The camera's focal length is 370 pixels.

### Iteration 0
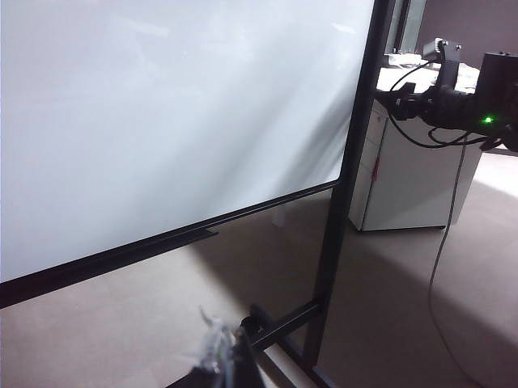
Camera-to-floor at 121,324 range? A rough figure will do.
125 cm.
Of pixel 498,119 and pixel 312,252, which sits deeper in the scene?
Pixel 312,252.
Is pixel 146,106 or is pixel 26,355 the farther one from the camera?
Pixel 26,355.
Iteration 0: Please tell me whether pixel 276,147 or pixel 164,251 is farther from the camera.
Pixel 276,147.

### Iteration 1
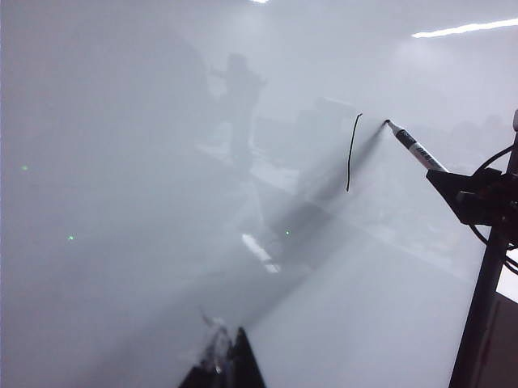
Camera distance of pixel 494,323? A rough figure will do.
147 cm.
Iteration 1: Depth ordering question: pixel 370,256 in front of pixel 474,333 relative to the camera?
Yes.
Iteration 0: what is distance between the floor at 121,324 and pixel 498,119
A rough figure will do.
122 cm.
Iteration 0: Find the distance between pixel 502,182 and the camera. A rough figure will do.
252 cm.
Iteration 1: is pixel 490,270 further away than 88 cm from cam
No.
